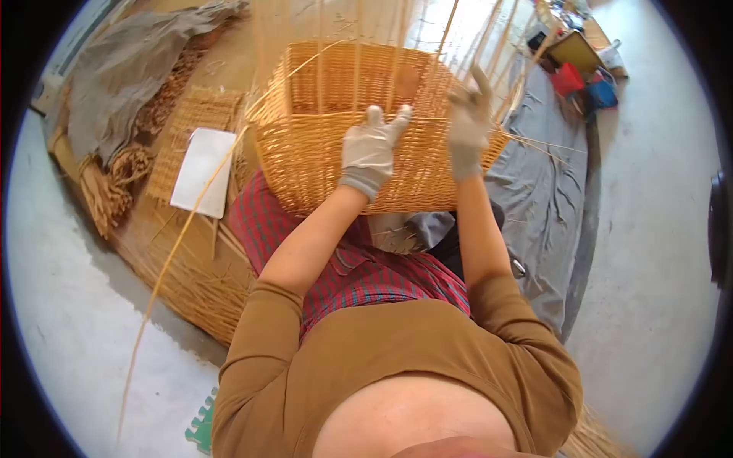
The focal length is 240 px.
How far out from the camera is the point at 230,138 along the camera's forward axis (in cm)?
76.9

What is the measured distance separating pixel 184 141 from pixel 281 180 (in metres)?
0.689

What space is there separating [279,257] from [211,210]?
64.3 centimetres

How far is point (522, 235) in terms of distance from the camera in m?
0.879

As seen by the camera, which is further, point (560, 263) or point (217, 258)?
point (560, 263)

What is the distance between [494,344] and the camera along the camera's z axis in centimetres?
21.2

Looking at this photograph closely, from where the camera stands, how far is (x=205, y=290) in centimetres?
73.9

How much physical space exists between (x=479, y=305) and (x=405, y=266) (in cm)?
32.4

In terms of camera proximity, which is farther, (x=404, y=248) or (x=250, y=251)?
(x=404, y=248)

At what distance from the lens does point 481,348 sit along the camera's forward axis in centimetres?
21.1

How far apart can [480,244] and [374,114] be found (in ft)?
0.902

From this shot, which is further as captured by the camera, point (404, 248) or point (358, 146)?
point (404, 248)

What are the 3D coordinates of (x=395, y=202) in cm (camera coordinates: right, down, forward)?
(7.4, -7.1, 62.9)

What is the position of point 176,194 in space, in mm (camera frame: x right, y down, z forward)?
(-756, -135, 696)

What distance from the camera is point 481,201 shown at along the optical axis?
34.7 cm

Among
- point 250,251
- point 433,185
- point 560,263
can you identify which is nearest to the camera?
point 250,251

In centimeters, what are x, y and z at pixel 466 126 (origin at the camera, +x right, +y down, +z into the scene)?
(14.9, -15.4, 30.9)

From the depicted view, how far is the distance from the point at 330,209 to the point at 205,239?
70.1cm

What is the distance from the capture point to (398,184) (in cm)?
56.7

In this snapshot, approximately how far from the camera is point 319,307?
490 mm

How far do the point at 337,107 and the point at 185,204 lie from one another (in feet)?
2.377

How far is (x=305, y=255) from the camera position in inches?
13.25

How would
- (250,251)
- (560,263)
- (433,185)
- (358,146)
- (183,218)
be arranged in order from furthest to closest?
(560,263) → (183,218) → (433,185) → (250,251) → (358,146)
